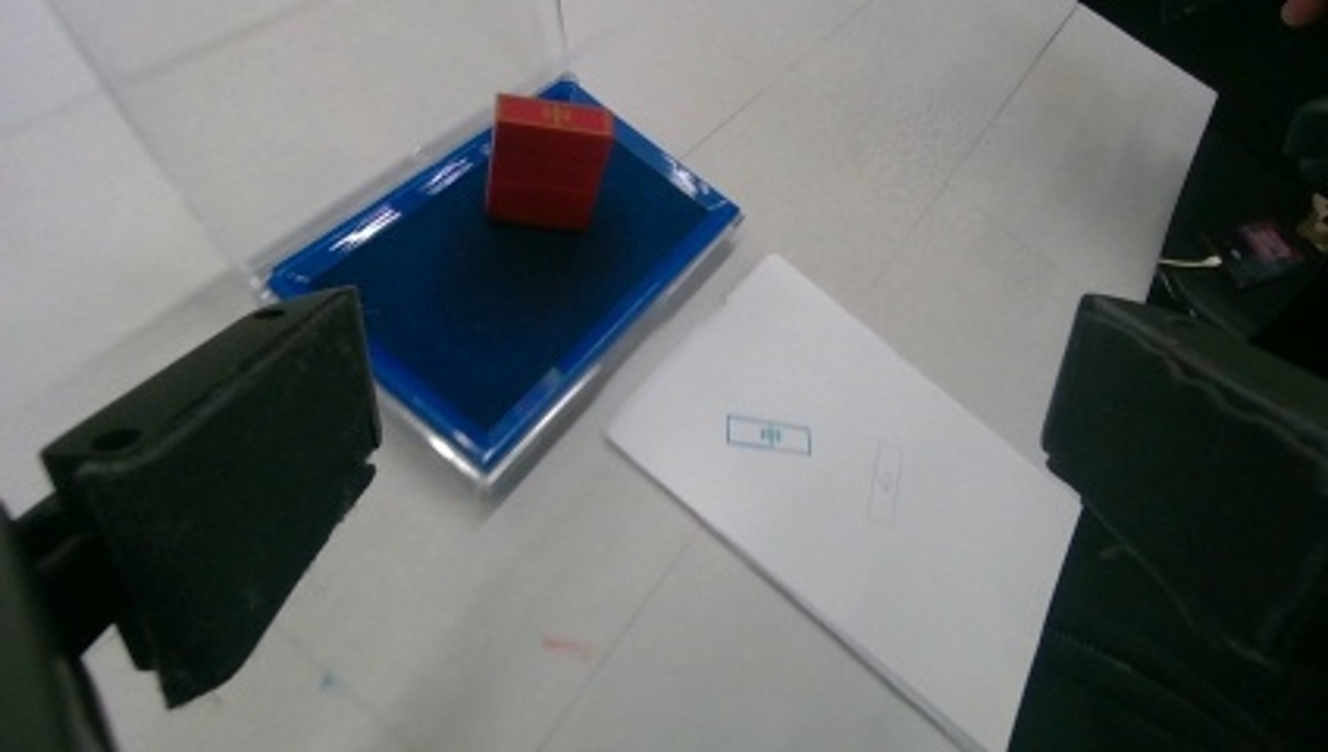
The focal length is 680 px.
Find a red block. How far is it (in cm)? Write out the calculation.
Location: (549, 133)
Edge pixels: (493, 156), (601, 170)
Size in pixels = √((601 − 493)² + (170 − 156)²) = 109 px
True size ≈ 3.1 cm
Distance = focal length × true size / size in pixels = 680 × 3.1 / 109 = 19.3 cm
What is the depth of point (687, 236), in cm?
23.6
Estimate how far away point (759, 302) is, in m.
0.249
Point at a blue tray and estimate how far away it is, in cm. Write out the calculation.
Location: (505, 305)
Edge pixels: (424, 170), (609, 349)
Size in pixels = √((609 − 424)² + (349 − 170)²) = 257 px
True size ≈ 8.2 cm
Distance = focal length × true size / size in pixels = 680 × 8.2 / 257 = 21.7 cm
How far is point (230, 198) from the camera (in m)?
0.210
